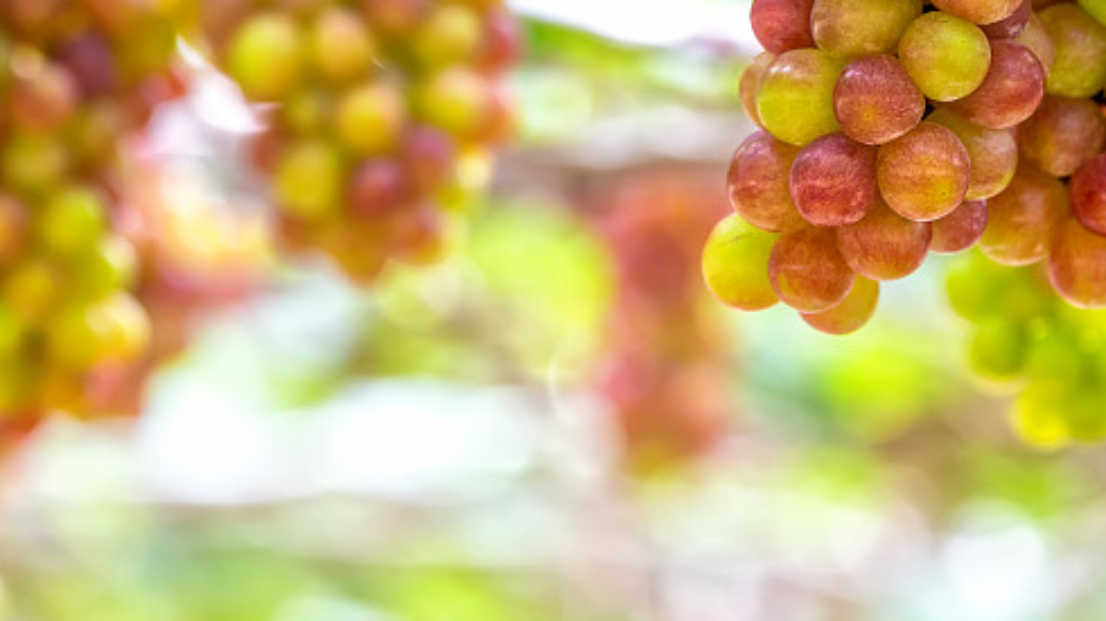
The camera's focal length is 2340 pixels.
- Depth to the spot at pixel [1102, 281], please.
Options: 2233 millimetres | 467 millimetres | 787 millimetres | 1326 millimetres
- 467 millimetres
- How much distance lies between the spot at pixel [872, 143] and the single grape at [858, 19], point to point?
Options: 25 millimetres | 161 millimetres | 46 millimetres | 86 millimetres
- 25 millimetres
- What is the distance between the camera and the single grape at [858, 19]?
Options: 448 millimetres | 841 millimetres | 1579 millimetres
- 448 millimetres
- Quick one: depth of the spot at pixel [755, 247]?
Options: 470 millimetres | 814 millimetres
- 470 millimetres
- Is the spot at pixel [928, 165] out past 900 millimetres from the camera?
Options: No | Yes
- No
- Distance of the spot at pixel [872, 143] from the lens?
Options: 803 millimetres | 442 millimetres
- 442 millimetres
